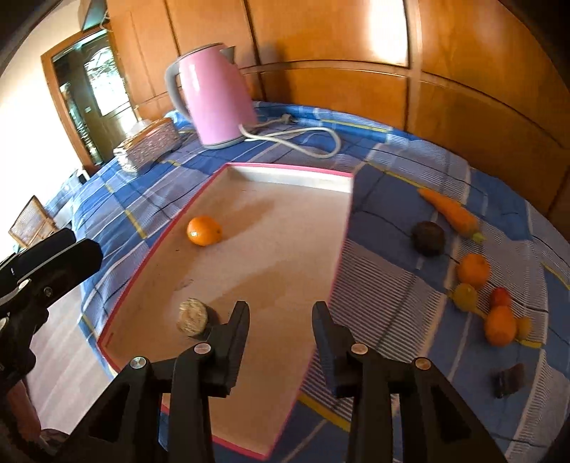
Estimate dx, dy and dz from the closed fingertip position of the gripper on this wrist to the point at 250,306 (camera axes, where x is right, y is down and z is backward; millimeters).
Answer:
(-27, 15, -59)

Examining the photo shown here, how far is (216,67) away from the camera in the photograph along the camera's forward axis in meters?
0.303

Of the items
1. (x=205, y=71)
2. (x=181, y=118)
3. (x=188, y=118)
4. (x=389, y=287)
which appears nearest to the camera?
(x=389, y=287)

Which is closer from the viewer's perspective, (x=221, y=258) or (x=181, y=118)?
(x=221, y=258)

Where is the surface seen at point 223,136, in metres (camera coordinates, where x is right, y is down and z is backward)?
(-0.119, -0.238, -0.411)

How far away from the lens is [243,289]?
20.1 cm

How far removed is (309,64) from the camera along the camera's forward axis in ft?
1.174

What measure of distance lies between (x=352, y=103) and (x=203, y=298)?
46.2 centimetres

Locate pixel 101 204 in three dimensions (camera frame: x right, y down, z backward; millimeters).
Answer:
(-449, -109, -407)

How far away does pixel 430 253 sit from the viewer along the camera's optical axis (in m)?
0.194

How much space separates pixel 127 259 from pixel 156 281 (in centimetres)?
8.4

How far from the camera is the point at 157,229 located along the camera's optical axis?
0.280m

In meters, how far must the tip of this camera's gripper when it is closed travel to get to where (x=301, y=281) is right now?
0.071

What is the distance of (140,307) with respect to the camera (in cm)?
19.6

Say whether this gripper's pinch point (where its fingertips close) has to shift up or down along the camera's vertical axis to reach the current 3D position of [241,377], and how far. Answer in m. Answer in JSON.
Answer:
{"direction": "down", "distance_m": 0.065}

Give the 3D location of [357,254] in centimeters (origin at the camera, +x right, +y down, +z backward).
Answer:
(7.8, 0.6, -21.2)

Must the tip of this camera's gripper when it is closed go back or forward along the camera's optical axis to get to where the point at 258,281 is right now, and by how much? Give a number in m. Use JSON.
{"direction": "forward", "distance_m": 0.075}

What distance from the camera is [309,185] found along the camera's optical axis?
282 mm

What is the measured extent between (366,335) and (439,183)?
26.1 cm

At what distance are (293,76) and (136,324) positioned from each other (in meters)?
0.564

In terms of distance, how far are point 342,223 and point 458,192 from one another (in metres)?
0.208

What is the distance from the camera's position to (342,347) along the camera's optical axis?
77mm

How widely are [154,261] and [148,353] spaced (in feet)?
0.329

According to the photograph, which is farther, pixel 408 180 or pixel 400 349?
pixel 408 180

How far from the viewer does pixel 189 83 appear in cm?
32.4

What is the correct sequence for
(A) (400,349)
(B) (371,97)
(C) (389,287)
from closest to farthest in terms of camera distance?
(A) (400,349), (C) (389,287), (B) (371,97)

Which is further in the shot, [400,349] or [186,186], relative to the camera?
[186,186]
